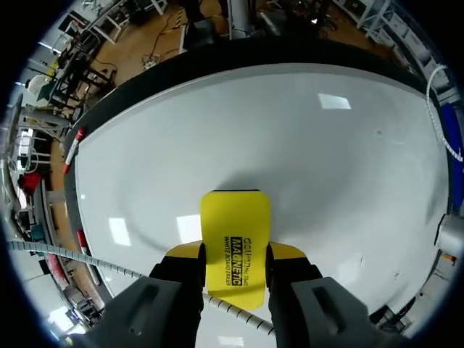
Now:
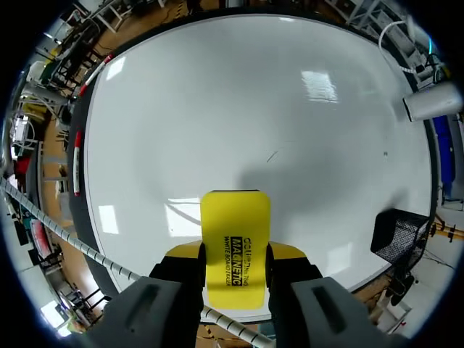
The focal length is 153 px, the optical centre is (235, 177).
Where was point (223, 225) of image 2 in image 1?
moved
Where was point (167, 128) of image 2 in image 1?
hidden
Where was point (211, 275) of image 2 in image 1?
moved
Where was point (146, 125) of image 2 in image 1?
hidden
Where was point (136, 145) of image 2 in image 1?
hidden
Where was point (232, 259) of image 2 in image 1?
moved
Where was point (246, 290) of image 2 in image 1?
moved
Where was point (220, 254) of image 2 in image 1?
moved
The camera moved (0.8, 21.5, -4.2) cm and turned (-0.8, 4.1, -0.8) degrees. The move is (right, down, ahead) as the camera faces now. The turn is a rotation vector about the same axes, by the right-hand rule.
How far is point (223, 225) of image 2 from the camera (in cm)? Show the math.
Match in image 1: it moved, so can't triangulate
Depth by eye: about 9.7 cm
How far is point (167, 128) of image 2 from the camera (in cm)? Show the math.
Match in image 1: hidden, so can't triangulate
Depth by eye: about 18.4 cm
